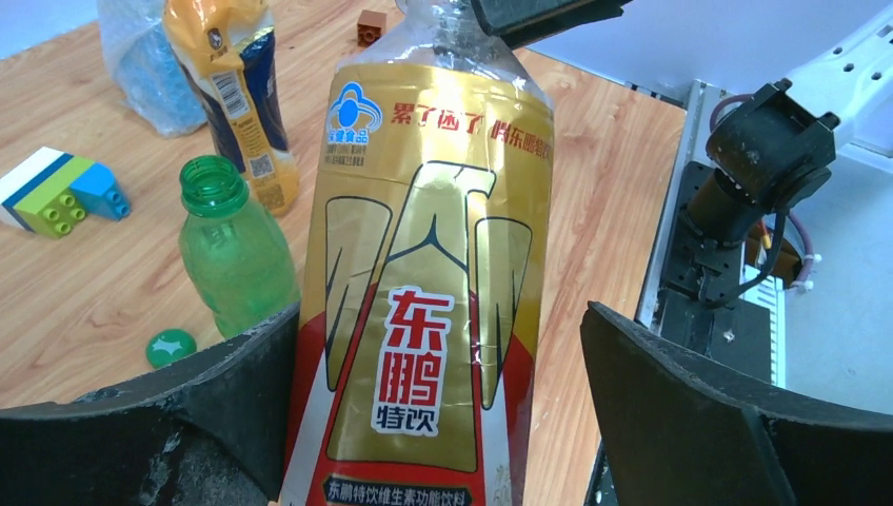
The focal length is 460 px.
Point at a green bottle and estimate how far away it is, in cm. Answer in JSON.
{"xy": [234, 247], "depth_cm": 24.4}
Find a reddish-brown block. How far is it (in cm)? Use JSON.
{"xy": [373, 20], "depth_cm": 58.4}
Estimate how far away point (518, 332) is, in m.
0.10
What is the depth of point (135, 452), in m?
0.06
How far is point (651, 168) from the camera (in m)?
0.53
